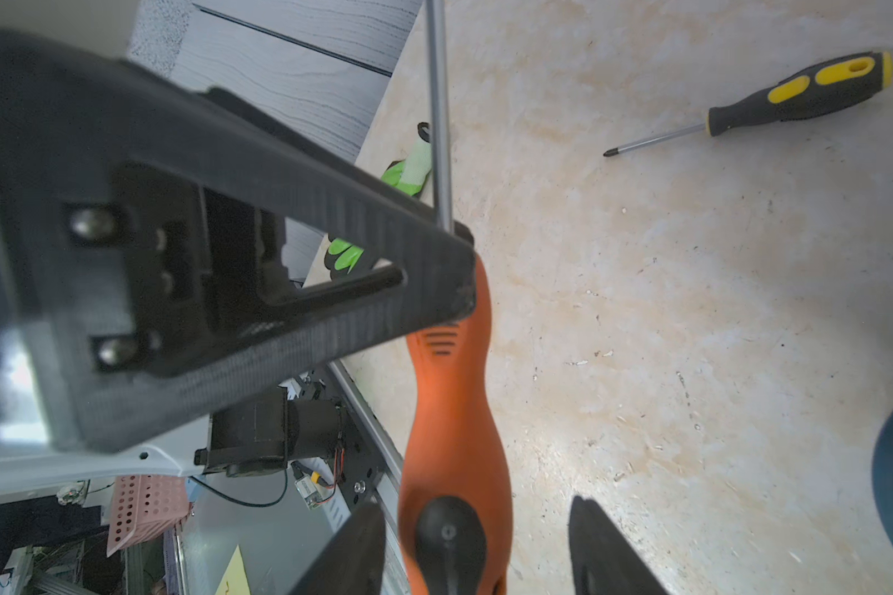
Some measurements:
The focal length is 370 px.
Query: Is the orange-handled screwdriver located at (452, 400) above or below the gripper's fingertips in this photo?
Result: Above
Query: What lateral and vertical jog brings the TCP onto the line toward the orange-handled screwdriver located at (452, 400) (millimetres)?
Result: Left 7 mm / up 22 mm
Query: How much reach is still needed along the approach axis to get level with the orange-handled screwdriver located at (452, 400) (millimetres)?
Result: ~11 mm
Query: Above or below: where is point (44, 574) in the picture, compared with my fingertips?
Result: Below
